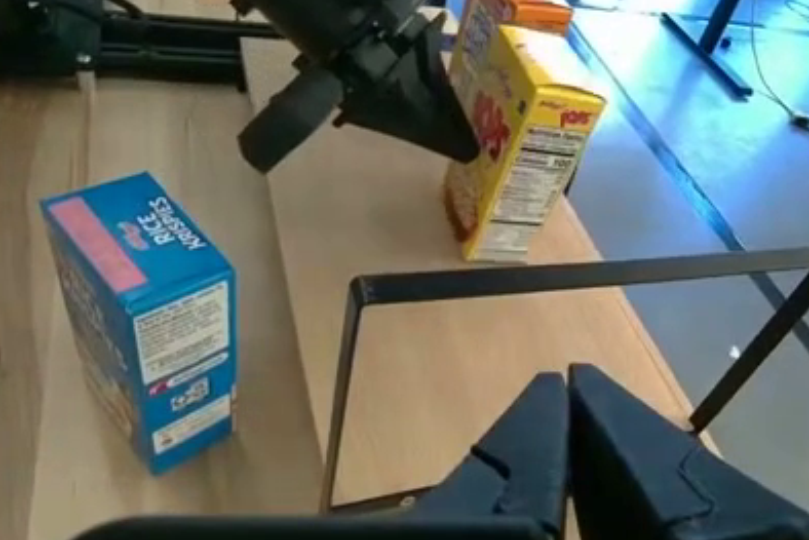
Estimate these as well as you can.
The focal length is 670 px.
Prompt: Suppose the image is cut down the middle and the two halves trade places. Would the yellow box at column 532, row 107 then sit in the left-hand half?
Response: yes

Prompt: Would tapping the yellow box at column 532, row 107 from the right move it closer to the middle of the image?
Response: yes

